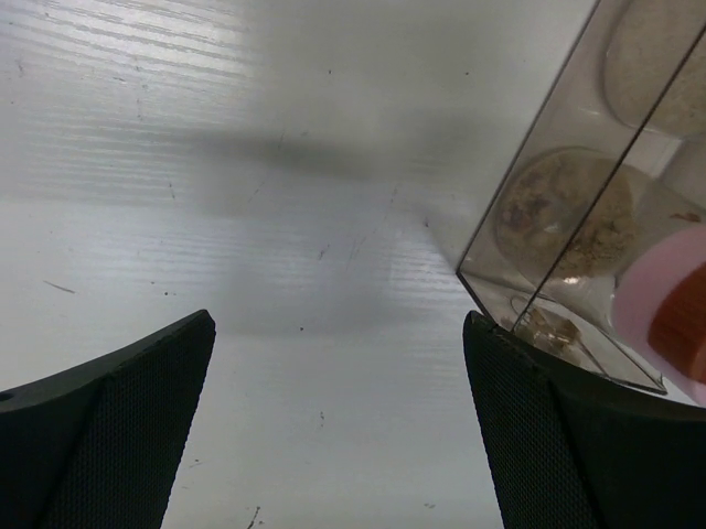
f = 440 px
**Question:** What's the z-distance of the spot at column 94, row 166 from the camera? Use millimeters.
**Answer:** 168

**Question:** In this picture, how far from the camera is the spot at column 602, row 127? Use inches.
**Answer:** 7.6

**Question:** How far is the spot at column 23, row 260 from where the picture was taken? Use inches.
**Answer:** 7.1

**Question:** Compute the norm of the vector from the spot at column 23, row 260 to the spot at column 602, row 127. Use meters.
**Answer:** 0.258

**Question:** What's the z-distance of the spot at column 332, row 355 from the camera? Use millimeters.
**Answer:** 227

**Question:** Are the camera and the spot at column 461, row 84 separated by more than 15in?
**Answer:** no

